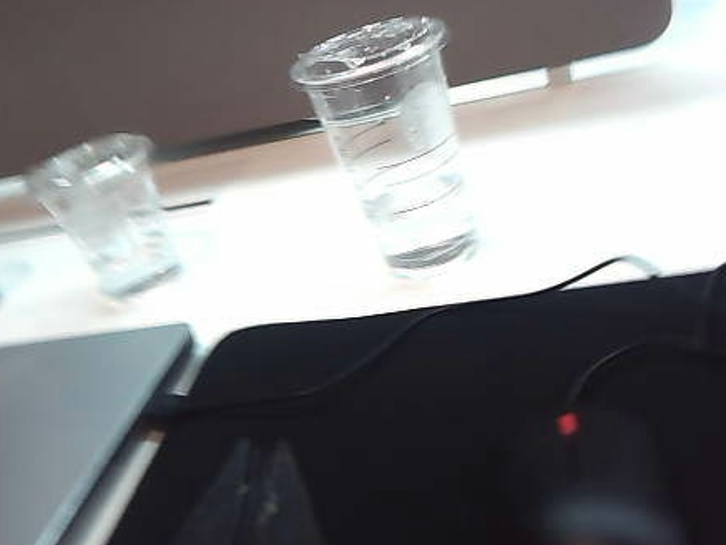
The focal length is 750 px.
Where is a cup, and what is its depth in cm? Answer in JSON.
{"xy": [372, 80], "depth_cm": 41.5}
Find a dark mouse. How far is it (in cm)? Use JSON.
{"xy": [595, 520], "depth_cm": 24.5}
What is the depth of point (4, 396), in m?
0.474
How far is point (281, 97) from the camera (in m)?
0.792
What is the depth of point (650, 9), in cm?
65.4
